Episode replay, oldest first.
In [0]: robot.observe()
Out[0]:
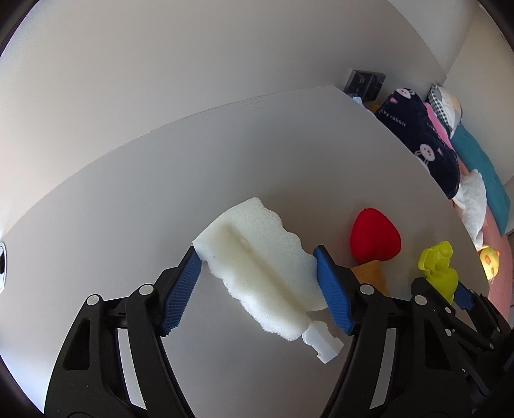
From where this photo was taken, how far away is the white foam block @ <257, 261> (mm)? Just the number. 106
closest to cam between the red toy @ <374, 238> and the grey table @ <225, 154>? red toy
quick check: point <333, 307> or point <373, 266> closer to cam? point <333, 307>
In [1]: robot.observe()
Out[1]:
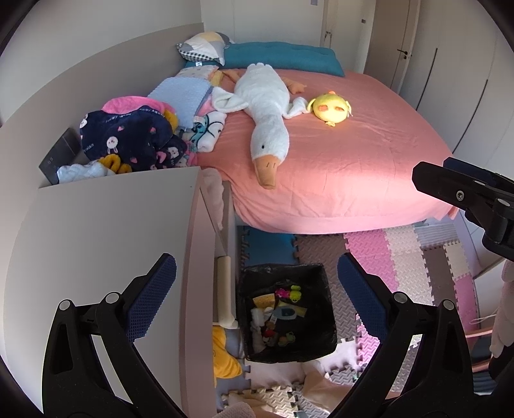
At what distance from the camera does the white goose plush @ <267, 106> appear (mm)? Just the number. 750
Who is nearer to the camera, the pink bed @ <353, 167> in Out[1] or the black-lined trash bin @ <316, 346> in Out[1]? black-lined trash bin
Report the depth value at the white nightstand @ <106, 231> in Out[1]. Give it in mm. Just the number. 213
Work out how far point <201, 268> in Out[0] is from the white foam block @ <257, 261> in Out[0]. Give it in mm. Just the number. 37
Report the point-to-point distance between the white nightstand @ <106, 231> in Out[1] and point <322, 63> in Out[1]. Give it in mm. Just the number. 1868
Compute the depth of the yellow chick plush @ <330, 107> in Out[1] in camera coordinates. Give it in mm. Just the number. 817
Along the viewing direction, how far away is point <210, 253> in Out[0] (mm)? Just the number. 106
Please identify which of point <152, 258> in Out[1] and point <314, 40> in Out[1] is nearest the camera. point <152, 258> in Out[1]
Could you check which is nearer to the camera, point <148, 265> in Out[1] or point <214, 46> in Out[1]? point <148, 265> in Out[1]
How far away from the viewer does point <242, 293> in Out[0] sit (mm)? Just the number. 97
